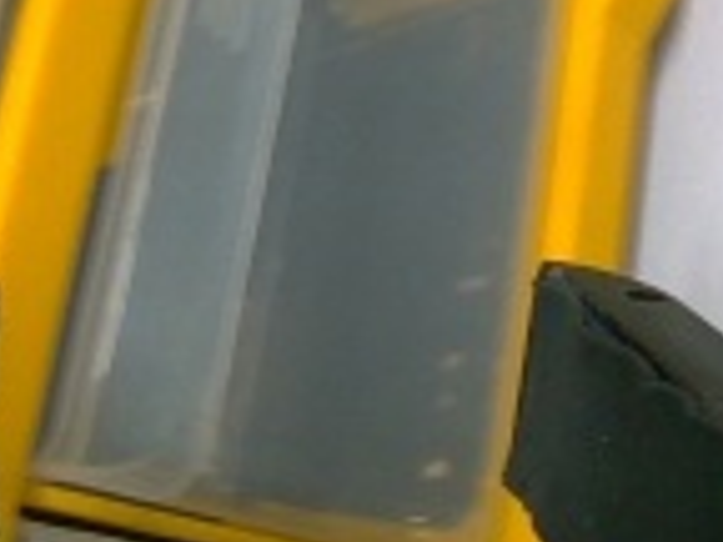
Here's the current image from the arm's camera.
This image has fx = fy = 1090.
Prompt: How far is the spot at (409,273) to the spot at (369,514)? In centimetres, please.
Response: 3.5 centimetres

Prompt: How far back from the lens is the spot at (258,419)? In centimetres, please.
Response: 13.9 centimetres

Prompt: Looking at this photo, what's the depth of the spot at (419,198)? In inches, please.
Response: 6.5 inches

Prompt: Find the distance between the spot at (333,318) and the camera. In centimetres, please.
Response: 15.0 centimetres

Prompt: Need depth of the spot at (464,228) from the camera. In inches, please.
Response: 6.8 inches

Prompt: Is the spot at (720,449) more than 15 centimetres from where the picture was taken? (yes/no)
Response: no

